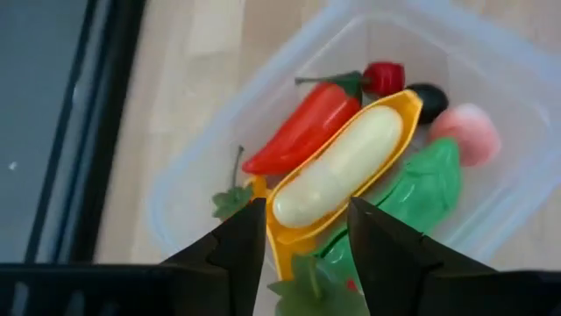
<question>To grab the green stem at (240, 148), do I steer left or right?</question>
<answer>Left</answer>
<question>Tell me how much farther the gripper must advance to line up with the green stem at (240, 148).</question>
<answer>Around 8.6 cm</answer>
